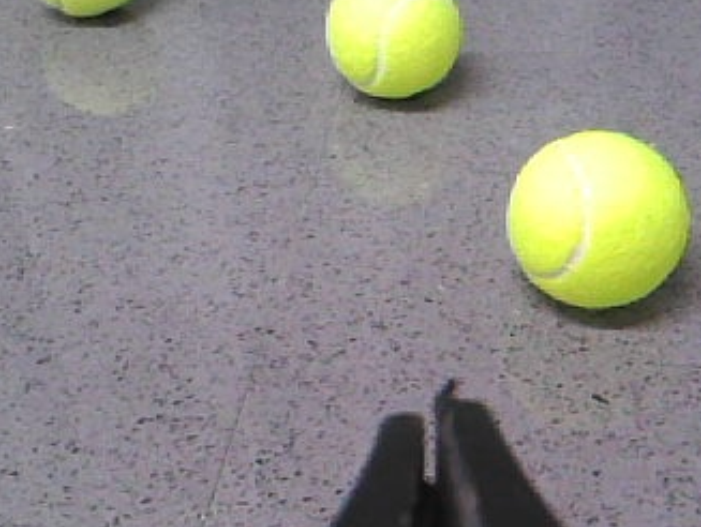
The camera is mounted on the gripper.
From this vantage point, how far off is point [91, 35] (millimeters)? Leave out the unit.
609

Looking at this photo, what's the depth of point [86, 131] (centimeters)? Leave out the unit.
52.0

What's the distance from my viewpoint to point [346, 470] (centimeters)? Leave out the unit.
34.1

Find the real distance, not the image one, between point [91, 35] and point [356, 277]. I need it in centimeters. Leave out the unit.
27.7

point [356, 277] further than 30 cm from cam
yes

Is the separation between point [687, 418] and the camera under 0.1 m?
no

